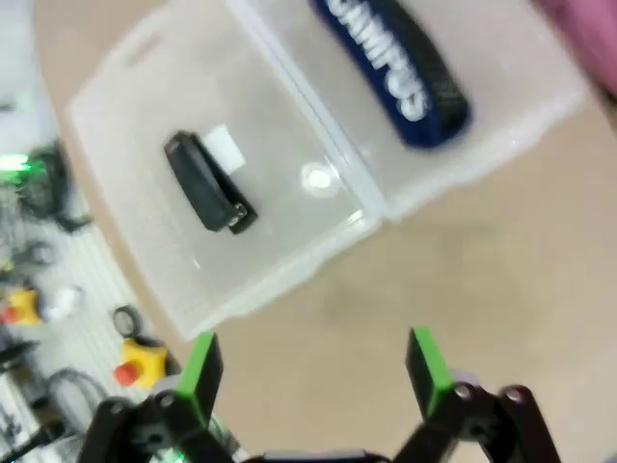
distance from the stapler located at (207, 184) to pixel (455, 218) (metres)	0.236
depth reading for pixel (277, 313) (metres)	0.367
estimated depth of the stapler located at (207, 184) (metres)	0.308
